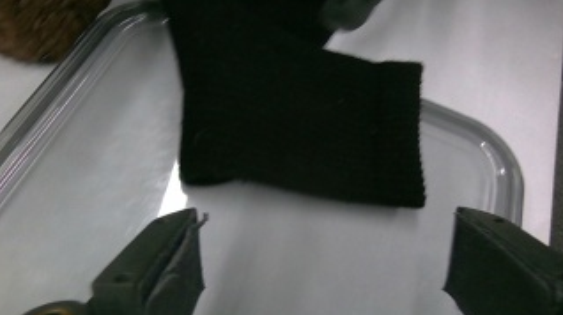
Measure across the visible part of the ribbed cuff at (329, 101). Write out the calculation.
Real size ≈ 9.5 cm
Opposite edges: (185, 101), (418, 101)
Size in the image = 418 - 185 = 233 px
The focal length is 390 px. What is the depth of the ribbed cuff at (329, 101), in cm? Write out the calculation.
Depth = focal length × real size / size in the image = 390 × 9.5 / 233 = 15.9 cm
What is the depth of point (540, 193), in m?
0.176
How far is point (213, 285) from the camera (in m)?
0.137
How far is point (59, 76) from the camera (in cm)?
15.8
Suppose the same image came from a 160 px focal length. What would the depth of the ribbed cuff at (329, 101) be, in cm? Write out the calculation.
Depth = focal length × real size / size in the image = 160 × 9.5 / 233 = 6.5 cm
